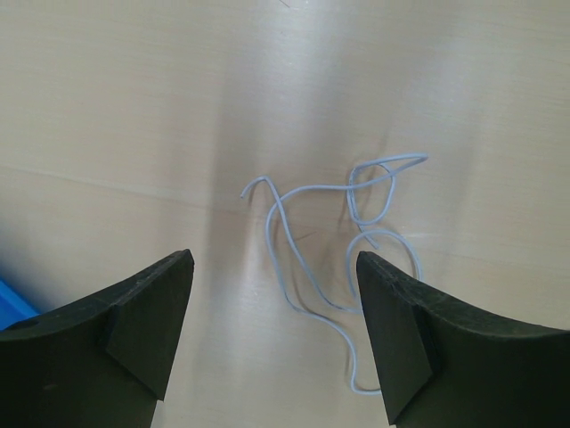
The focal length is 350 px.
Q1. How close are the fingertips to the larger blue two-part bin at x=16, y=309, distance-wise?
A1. 14.0 centimetres

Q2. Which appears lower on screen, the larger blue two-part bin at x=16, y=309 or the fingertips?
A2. the larger blue two-part bin at x=16, y=309

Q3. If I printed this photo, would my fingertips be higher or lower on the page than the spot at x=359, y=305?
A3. higher

